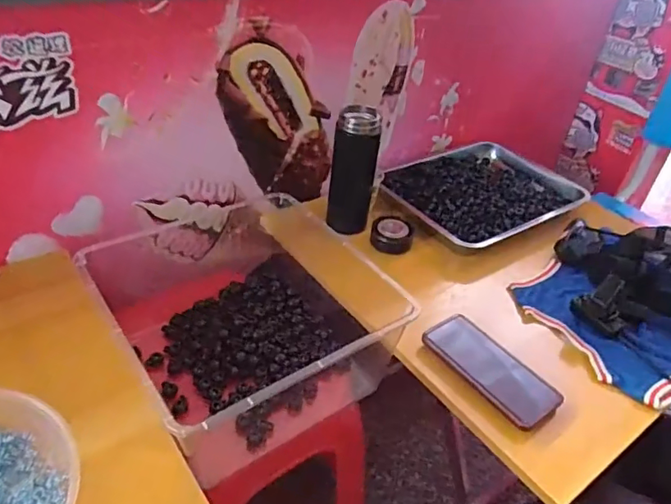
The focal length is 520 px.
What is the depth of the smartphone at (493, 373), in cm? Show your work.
Edge pixels: (436, 325), (549, 418)
Physical span across the line of sight ≈ 18.0 cm
Apparent span = √((549 - 436)² + (418 - 325)²) = 146 px
Distance from the camera = focal length × physical span / apparent span = 520 × 18.0 / 146 = 64.1 cm
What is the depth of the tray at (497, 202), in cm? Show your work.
Edge pixels: (380, 181), (589, 196)
Physical span across the line of sight ≈ 38.9 cm
Apparent span = √((589 - 380)² + (196 - 181)²) = 210 px
Distance from the camera = focal length × physical span / apparent span = 520 × 38.9 / 210 = 96.3 cm
